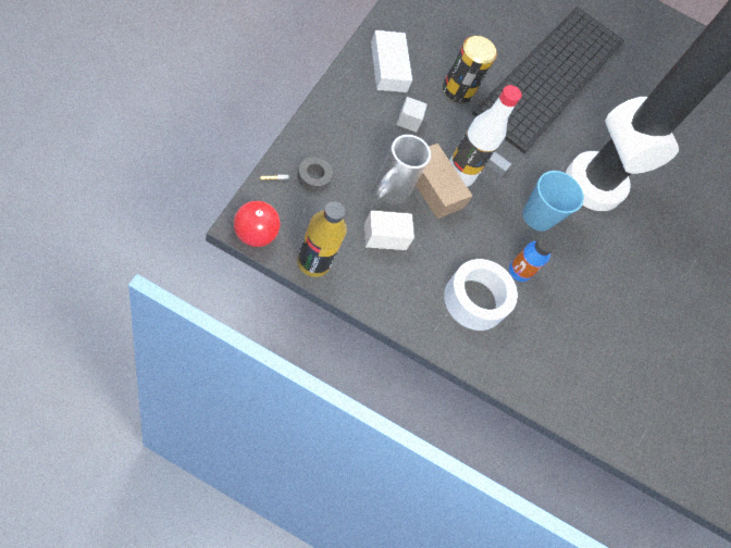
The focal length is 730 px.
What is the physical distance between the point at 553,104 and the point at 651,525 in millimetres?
1242

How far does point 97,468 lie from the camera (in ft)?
5.757

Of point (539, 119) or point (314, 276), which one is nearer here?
point (314, 276)

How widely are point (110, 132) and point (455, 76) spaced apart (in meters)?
1.222

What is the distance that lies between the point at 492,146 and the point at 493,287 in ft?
0.792

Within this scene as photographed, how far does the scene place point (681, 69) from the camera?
1.148m

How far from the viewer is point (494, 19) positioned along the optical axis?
1.592 m

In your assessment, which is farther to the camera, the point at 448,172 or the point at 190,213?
the point at 190,213

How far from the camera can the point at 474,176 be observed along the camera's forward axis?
134.5 cm

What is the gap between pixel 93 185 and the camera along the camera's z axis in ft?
6.844

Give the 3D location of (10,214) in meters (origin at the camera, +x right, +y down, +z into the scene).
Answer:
(-0.991, -0.166, 1.983)

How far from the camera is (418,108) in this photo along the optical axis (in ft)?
4.508

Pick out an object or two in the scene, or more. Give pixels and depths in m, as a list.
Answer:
- box [442,185]: 1.303 m
- bottle [484,136]: 1.243 m
- block [391,61]: 1.418 m

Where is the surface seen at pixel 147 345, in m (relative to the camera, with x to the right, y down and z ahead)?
(-0.348, 0.114, 1.148)

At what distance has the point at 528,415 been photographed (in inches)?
47.08

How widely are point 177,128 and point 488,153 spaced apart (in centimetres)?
127.4

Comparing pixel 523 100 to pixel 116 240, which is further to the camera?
pixel 116 240

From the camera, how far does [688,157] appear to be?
154.7 centimetres
